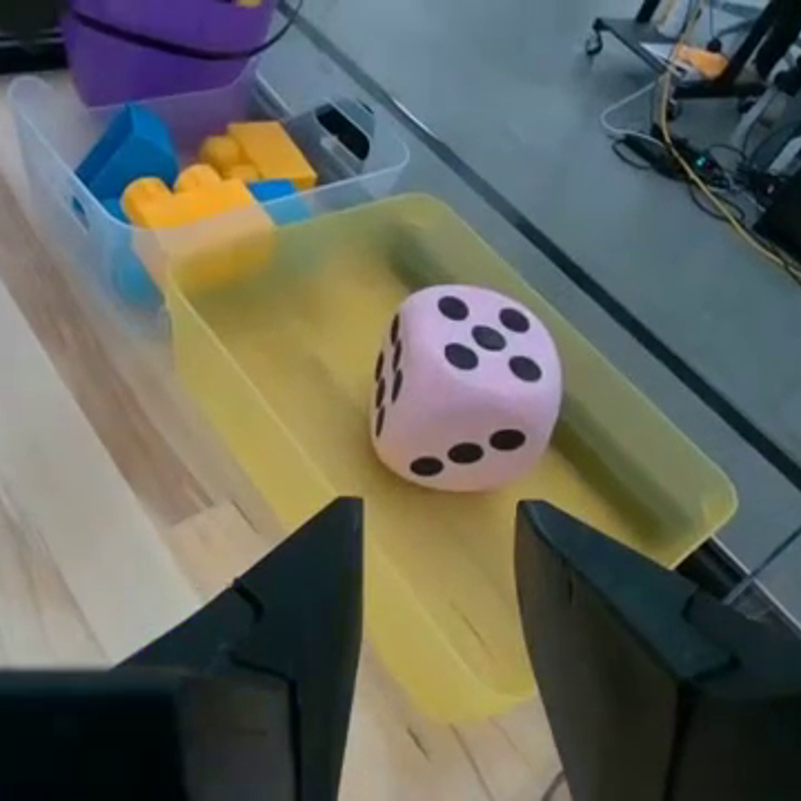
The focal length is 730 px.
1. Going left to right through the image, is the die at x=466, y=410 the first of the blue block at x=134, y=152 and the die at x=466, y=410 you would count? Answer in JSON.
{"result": "no"}
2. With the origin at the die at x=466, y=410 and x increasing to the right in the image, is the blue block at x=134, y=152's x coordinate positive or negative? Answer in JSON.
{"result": "negative"}
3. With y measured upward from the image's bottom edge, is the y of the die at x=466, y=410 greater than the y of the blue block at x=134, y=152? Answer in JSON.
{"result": "no"}
